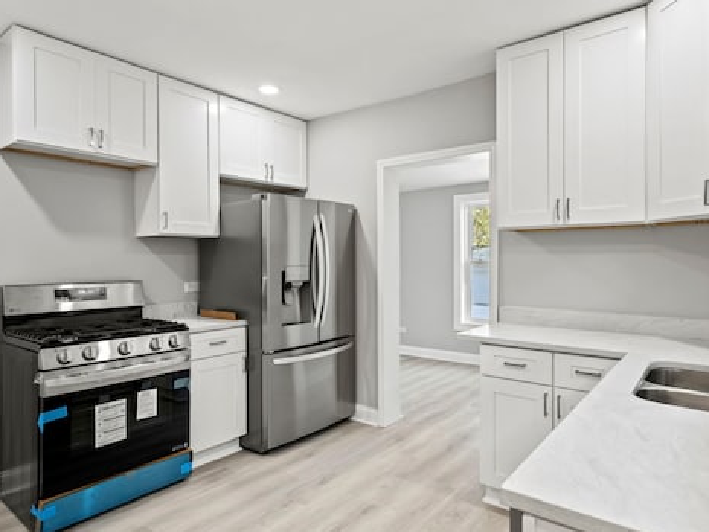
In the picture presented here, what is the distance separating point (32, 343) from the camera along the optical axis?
243 centimetres

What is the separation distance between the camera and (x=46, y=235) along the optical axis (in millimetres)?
3000

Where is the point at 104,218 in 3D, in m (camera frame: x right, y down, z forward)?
(-1.70, -0.32, 3.27)

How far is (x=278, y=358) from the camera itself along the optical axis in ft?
10.9

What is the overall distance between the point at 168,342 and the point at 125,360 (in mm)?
261

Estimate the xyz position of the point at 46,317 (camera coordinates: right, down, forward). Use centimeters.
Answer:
(-187, 32, 293)

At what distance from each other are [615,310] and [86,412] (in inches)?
115

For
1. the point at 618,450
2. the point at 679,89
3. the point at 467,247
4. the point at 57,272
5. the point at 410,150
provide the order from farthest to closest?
the point at 467,247 > the point at 410,150 > the point at 57,272 > the point at 679,89 > the point at 618,450

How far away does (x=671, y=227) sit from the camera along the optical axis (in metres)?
2.47

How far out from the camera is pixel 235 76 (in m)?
3.34

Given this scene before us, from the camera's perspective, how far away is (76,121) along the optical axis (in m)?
2.83

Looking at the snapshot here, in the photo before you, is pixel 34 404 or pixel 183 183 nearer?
pixel 34 404

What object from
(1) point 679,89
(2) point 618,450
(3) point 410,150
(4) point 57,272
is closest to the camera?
(2) point 618,450

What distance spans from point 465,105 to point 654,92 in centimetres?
132

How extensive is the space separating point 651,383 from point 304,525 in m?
1.76

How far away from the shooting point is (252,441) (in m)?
3.33

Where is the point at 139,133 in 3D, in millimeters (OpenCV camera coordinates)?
(-1396, -862, 3133)

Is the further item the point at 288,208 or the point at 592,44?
the point at 288,208

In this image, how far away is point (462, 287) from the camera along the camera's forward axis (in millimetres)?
6084

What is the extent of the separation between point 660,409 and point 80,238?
3.30 metres

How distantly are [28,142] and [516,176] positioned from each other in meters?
2.75

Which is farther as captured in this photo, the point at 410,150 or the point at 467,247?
the point at 467,247

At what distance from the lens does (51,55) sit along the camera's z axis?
108 inches
